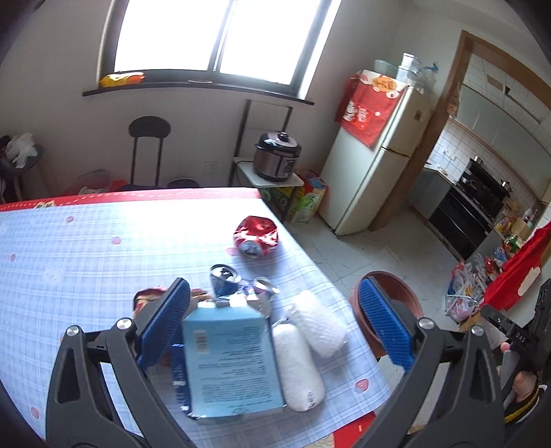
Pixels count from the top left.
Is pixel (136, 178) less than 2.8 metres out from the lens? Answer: yes
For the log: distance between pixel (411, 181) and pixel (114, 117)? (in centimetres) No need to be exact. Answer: roughly 241 centimetres
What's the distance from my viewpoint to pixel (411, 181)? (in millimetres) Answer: roughly 1726 millimetres
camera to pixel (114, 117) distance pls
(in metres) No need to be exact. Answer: roughly 0.83 metres
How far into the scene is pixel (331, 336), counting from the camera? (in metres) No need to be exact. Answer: roughly 0.29 metres
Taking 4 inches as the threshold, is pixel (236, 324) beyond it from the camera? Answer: yes
